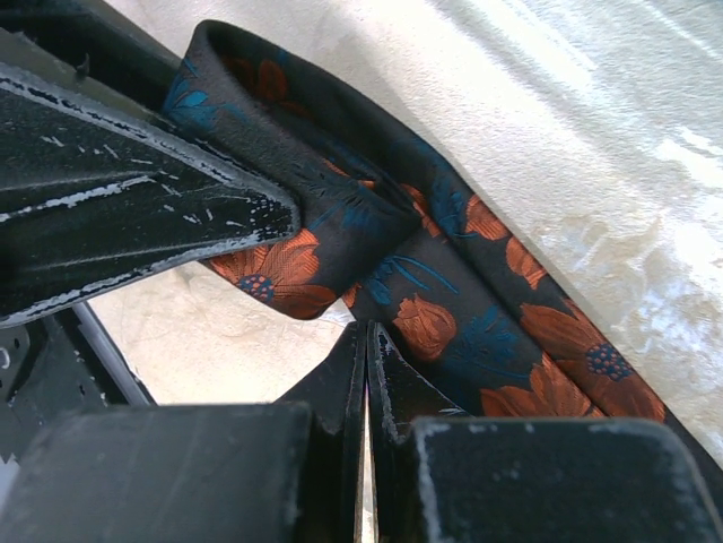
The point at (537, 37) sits 0.118 metres from the camera.
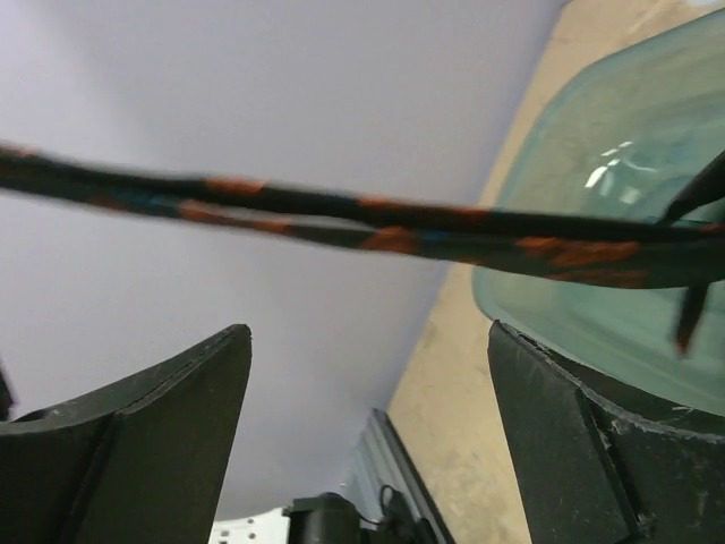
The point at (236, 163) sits 0.660 metres from the camera.
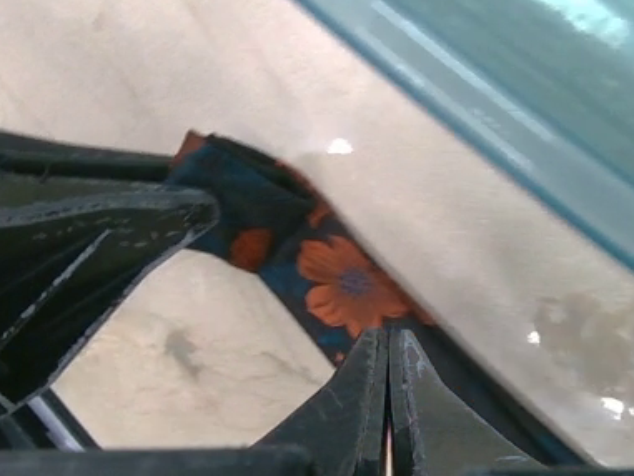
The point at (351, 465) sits 0.073 metres from the camera.
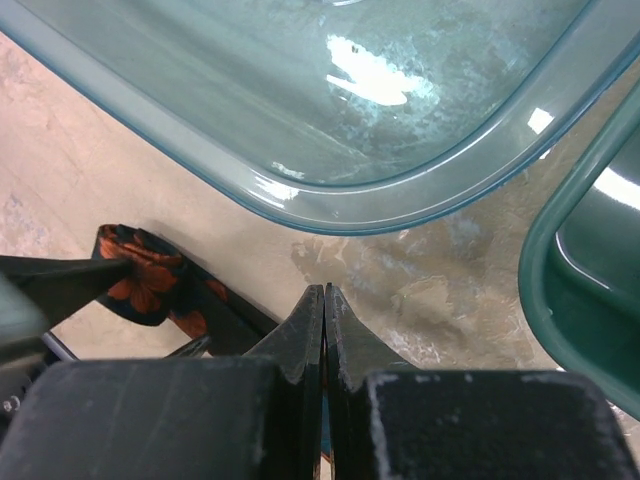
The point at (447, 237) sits 0.181 metres from the camera.
